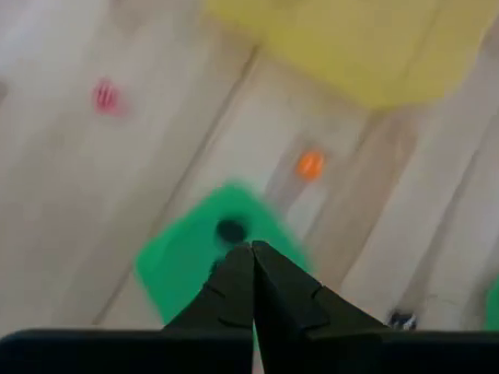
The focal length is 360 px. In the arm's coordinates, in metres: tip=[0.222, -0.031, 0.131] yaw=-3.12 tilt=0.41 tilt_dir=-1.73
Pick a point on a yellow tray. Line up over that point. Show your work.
Yellow tray: at (385, 43)
Where the gripper would land: (219, 229)
Error right in the picture ~ 0.133 m
Error up in the picture ~ 0.145 m
Picture right, in the arm's axes = (cos(yaw), sin(yaw)) = (cos(-3.12), sin(-3.12)) = (-1.000, -0.022)
Picture up, in the arm's axes = (-sin(yaw), cos(yaw)) = (0.022, -1.000)
Move = error right * picture right + error up * picture up = 0.133 * (-1.000, -0.022) + 0.145 * (0.022, -1.000) = (-0.130, -0.148) m
Target = tip + move = (0.222, -0.031) + (-0.130, -0.148) = (0.092, -0.179) m
Distance to move = sqrt((-0.130)**2 + (-0.148)**2) = 0.197 m
Already lined up (within 0.02 m)? 0.197 >= 0.02, so no
